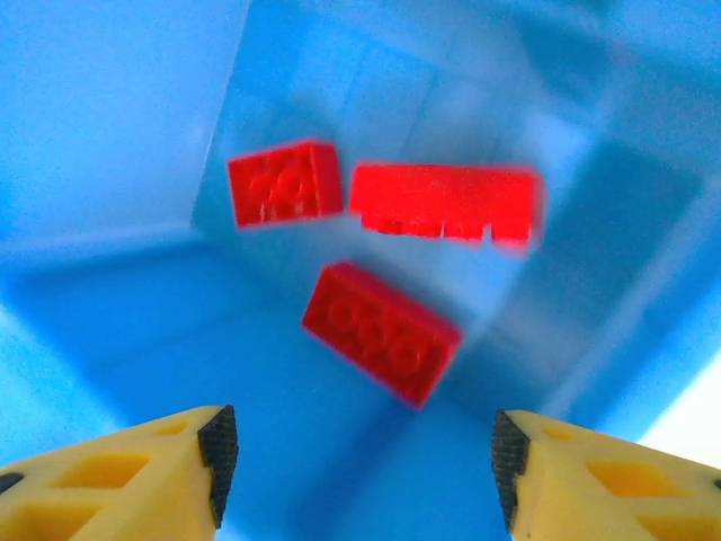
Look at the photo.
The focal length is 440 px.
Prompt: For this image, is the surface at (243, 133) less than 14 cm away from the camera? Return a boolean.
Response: false

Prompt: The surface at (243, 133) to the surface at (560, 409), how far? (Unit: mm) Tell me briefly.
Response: From the surface at (243, 133) to the surface at (560, 409) it is 193 mm.

